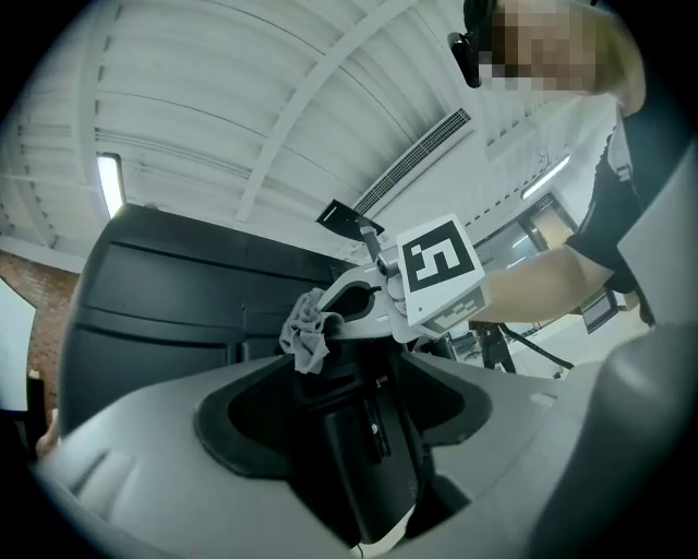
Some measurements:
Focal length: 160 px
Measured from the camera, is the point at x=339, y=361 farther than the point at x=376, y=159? No.
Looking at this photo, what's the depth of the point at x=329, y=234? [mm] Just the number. 2208
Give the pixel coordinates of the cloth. x=308, y=336
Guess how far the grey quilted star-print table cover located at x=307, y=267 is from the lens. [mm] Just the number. Not visible.
